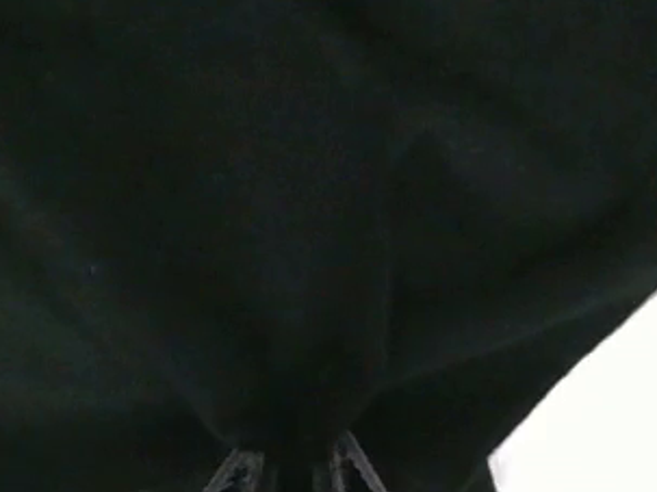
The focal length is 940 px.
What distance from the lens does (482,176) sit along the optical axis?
126 mm

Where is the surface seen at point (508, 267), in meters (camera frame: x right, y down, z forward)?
(0.025, 0.003, 0.132)

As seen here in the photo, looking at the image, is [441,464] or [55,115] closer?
[55,115]

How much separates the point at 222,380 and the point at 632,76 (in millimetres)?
69

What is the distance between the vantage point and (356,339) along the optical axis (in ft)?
0.437

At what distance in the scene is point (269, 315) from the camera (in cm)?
13.1

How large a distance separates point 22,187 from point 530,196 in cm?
6.8

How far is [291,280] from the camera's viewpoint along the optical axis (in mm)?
129

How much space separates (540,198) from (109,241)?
0.059 metres

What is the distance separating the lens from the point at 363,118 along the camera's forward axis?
12.1 centimetres

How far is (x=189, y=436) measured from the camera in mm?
144

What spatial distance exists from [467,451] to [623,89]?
0.062 metres

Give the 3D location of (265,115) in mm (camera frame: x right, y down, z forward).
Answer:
(-8, -16, 121)

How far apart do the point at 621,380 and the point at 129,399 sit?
0.251 feet

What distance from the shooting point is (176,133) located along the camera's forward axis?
0.122 m

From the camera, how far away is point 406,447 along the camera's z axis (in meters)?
0.147

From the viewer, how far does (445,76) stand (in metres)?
0.120

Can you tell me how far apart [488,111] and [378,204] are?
0.74 inches

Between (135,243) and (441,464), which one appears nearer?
(135,243)

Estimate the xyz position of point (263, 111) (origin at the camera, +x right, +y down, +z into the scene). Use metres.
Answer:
(-0.008, -0.017, 0.121)
